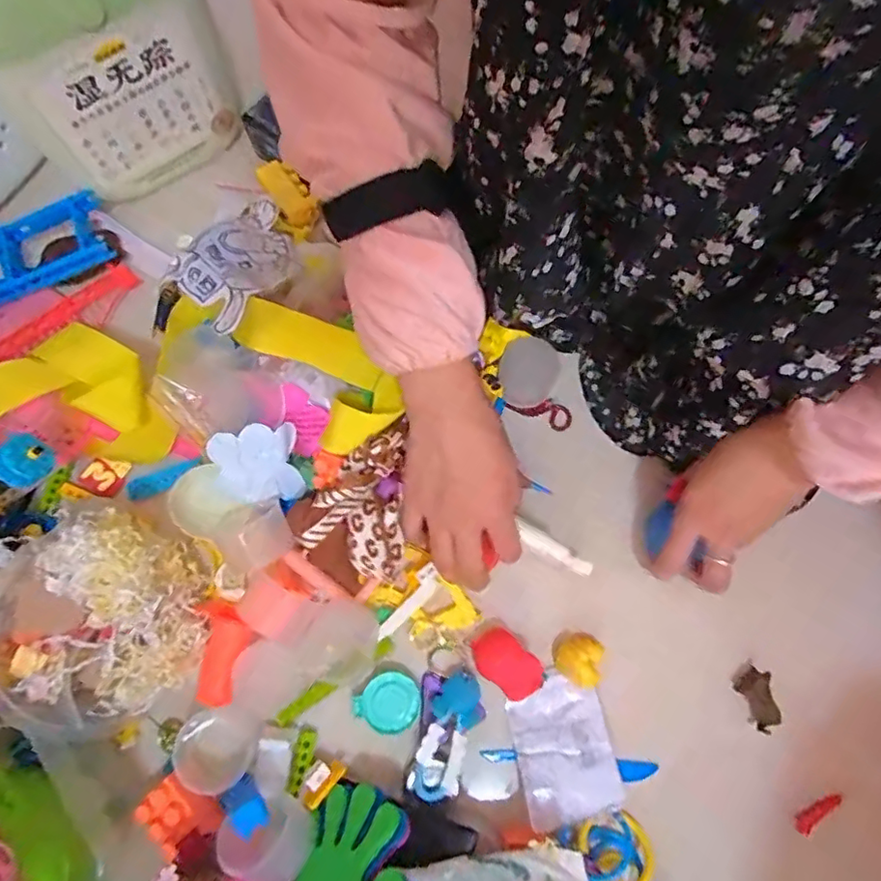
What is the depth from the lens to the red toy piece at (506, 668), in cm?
41.2
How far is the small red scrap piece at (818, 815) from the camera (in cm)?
40.8
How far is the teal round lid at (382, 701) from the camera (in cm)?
40.9
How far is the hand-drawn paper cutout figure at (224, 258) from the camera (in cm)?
45.5
